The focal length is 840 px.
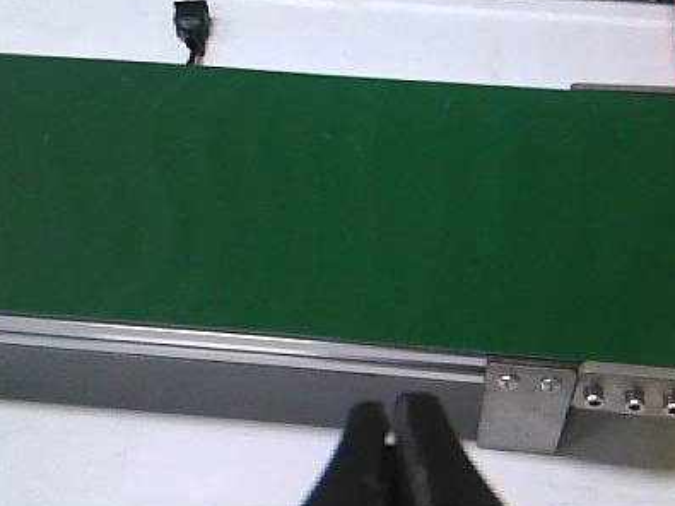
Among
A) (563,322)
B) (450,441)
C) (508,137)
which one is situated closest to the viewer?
(450,441)

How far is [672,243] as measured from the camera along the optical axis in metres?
0.331

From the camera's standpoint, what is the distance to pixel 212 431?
372 millimetres

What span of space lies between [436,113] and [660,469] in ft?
0.595

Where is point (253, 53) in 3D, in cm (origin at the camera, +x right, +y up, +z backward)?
(-5.2, 12.4, -52.7)

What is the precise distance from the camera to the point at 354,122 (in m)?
0.383

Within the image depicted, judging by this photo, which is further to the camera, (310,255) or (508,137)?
(508,137)

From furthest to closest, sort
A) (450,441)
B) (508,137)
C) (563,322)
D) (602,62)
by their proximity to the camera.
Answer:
(602,62)
(508,137)
(563,322)
(450,441)

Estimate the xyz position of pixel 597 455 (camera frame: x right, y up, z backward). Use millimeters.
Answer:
(109, -85, -350)

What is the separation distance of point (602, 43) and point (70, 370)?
1.191 feet

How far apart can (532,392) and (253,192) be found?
0.142 meters

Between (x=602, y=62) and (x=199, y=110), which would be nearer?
(x=199, y=110)

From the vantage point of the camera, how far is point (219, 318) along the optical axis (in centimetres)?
32.2

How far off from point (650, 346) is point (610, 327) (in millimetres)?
15

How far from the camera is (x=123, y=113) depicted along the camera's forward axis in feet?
1.296

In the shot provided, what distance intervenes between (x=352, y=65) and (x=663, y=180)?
22.5cm

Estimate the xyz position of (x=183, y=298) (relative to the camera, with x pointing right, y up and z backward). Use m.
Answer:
(-0.059, -0.017, -0.330)

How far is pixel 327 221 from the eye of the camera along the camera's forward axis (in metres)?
0.349

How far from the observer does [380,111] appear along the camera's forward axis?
1.267 feet

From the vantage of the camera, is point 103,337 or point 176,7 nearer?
point 103,337

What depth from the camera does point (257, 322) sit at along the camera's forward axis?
1.053 feet

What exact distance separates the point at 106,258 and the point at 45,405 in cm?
8.6

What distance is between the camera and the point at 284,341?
31.7cm
